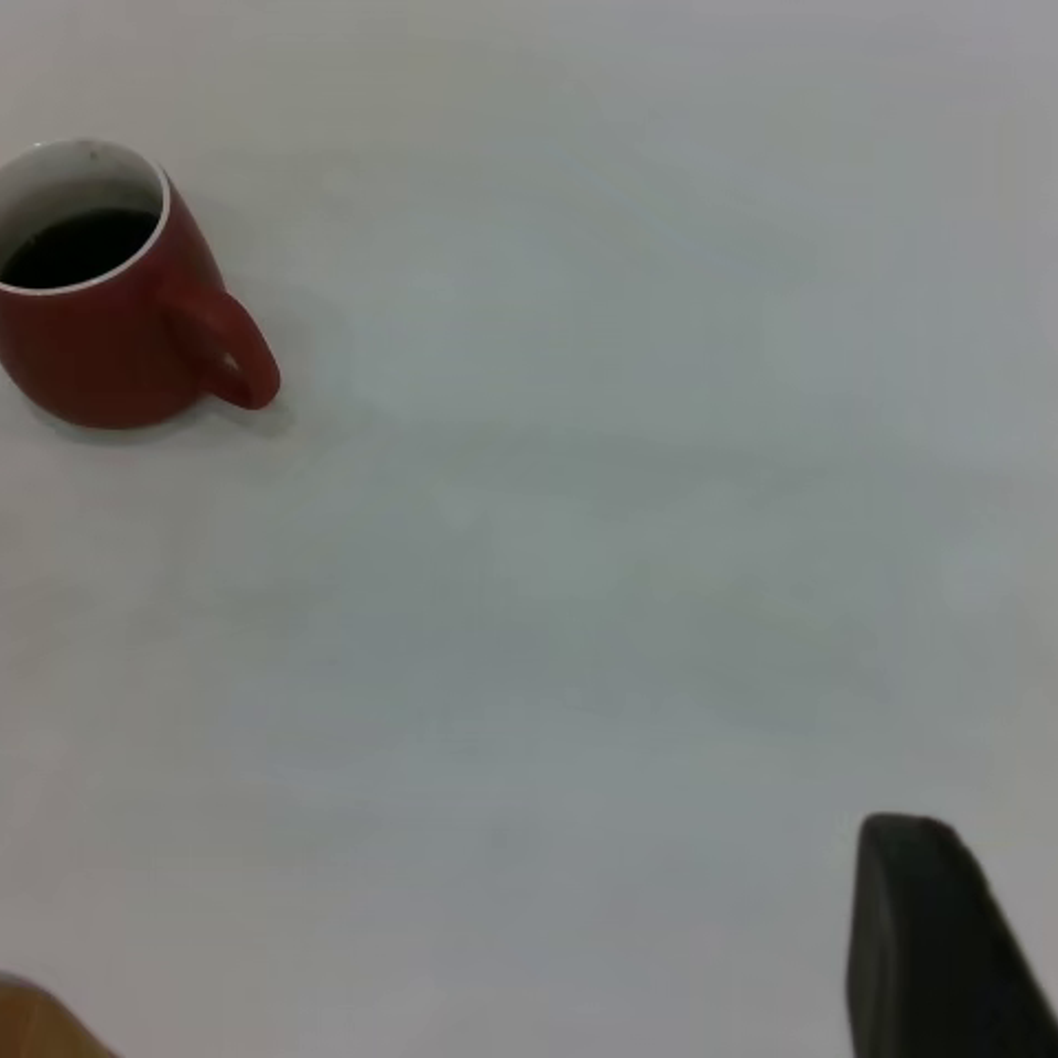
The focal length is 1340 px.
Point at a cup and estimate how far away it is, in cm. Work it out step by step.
Position in the image: (89, 355)
Opposite edges: (0, 363), (206, 242)
Size in pixels = √((206 - 0)² + (363 - 242)²) = 239 px
True size ≈ 9.6 cm
Depth = focal length · true size / size in pixels = 1340 · 9.6 / 239 = 53.8 cm
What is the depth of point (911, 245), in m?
0.635
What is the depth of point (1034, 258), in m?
0.632
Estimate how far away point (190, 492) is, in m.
0.566
